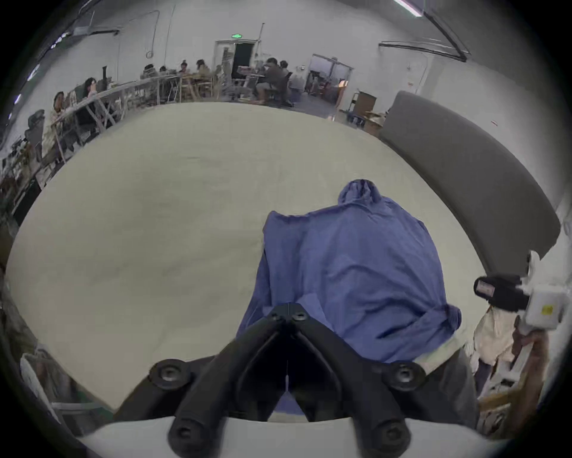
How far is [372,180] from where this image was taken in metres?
0.54

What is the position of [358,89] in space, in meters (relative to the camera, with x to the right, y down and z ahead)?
(3.012, -5.828, 5.031)

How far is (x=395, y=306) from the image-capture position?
9.11 inches

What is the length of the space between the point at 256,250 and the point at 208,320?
12.7 centimetres

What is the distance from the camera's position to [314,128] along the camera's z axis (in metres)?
0.81

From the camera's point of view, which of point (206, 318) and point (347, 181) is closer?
point (206, 318)

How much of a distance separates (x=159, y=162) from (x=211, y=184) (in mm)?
202

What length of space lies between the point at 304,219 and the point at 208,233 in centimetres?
17.3

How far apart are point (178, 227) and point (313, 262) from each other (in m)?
0.23

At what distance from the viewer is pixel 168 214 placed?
261 millimetres

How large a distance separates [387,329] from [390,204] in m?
0.35

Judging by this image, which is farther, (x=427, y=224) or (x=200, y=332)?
(x=427, y=224)

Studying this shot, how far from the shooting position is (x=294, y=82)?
4.54 meters

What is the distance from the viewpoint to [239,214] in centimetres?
29.9

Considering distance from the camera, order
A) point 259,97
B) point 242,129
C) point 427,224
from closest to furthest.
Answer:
point 427,224 → point 242,129 → point 259,97

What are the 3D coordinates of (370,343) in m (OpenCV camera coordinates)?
(0.123, 0.167, 0.192)

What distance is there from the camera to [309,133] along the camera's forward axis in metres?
0.73

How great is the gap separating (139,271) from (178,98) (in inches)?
196.74

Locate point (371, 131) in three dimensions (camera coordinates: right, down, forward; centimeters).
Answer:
(230.4, -268.1, 374.4)

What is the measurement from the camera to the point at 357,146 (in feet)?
2.56

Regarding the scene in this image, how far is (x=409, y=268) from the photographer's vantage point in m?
0.28

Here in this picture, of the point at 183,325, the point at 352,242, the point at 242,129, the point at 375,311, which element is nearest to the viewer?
the point at 183,325
